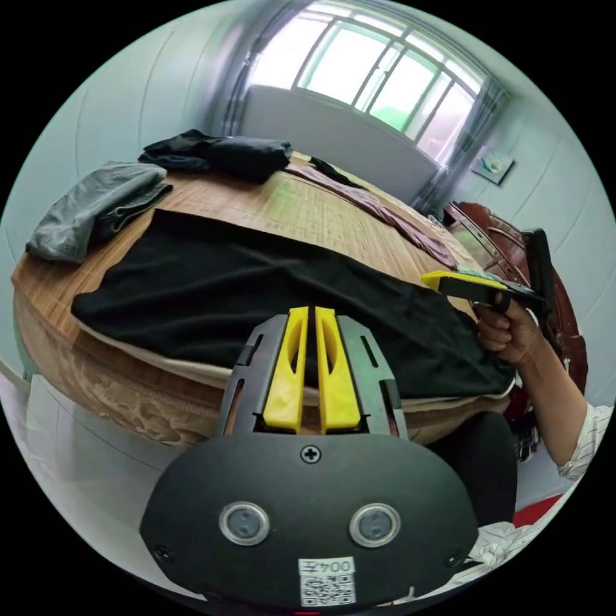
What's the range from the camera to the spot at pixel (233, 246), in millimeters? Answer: ~291 millimeters.
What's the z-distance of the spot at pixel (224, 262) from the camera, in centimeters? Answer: ~26 centimeters.
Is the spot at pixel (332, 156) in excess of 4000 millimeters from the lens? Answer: No.
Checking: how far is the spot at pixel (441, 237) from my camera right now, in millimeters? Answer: ~1393 millimeters.
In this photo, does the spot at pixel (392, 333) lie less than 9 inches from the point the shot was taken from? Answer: No.
